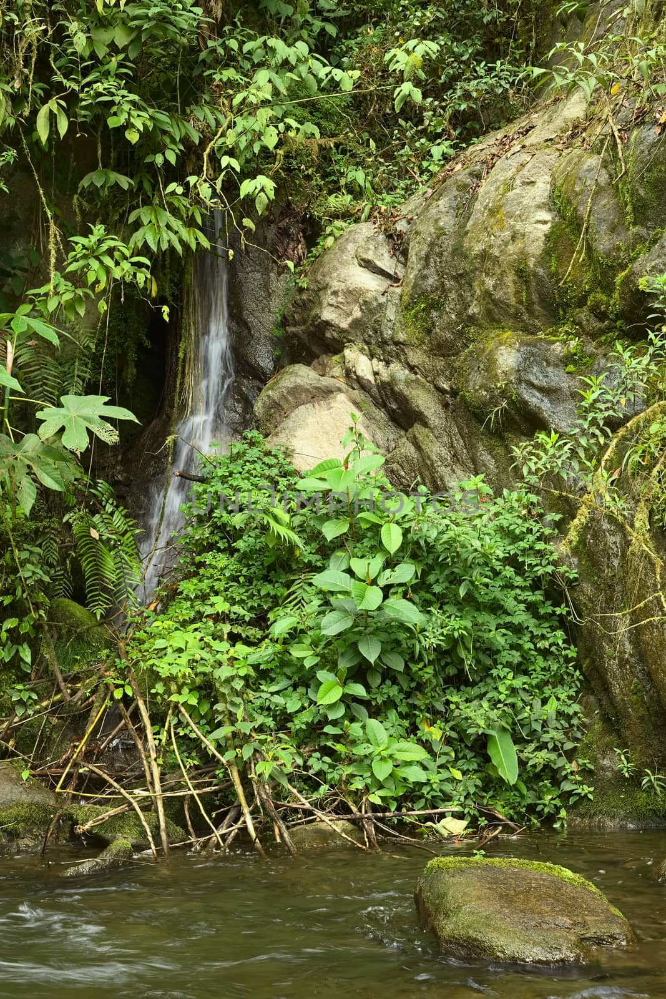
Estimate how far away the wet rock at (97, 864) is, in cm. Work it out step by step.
Edge pixels: (63, 876), (130, 842)
Actual size: about 38.0 cm
Apparent size = sqrt((130 - 63)^2 + (876 - 842)^2) = 75 px
Focal length: about 880 px
Depth = focal length * actual size / apparent size = 880 * 38.0 / 75 = 445.9 cm
